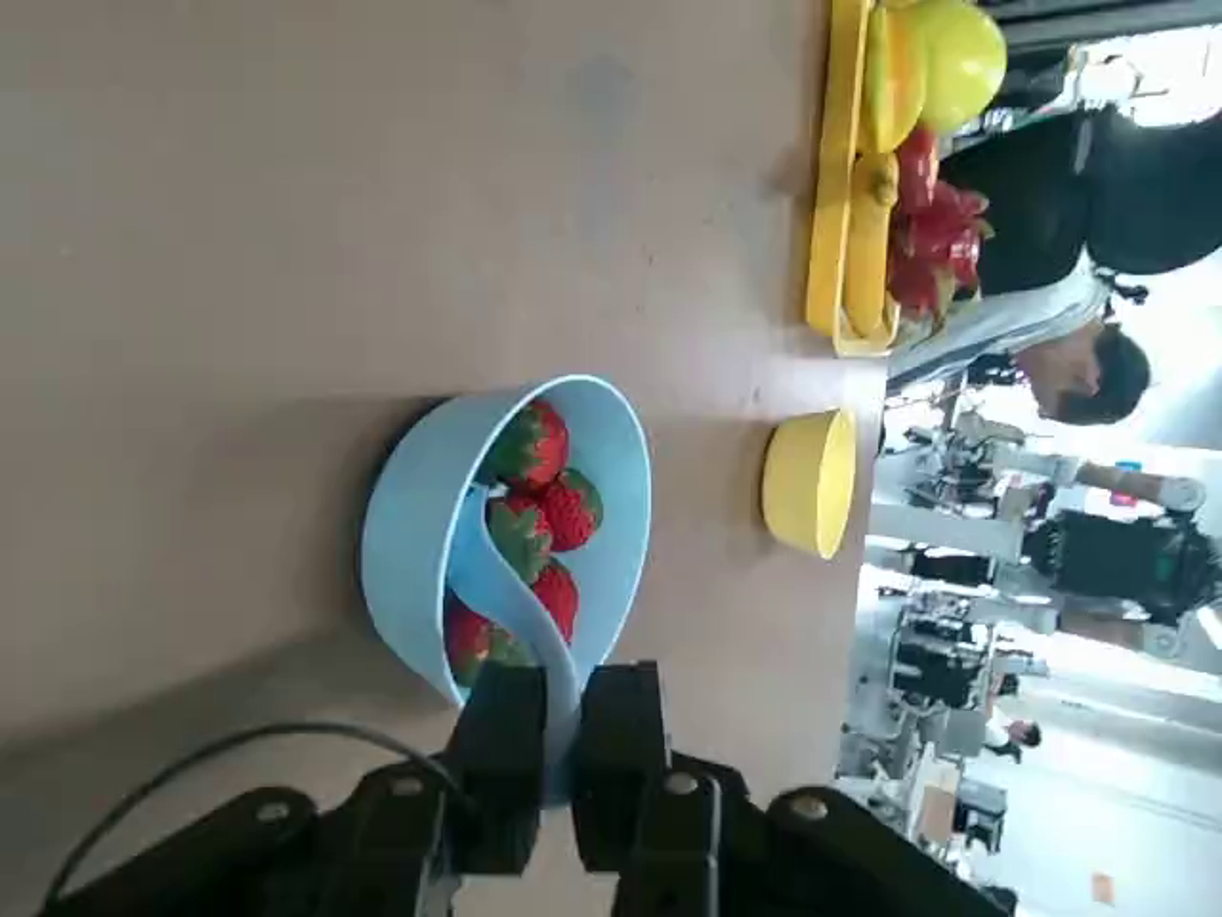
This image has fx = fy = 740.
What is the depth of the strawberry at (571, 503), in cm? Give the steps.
Actual span ≈ 2.8 cm
Edges: (563, 471), (582, 543)
Span in pixels = √((582 − 563)² + (543 − 471)²) = 74 px
Depth = focal length × actual span / span in pixels = 740 × 2.8 / 74 = 28.0 cm
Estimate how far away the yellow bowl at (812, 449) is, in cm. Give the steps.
Actual span ≈ 10.1 cm
Edges: (808, 415), (808, 551)
Span in pixels = 551 − 415 = 136 px
Depth = focal length × actual span / span in pixels = 740 × 10.1 / 136 = 55.0 cm
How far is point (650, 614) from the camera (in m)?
0.42
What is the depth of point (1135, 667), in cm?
597.9
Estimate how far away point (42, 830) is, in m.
0.16
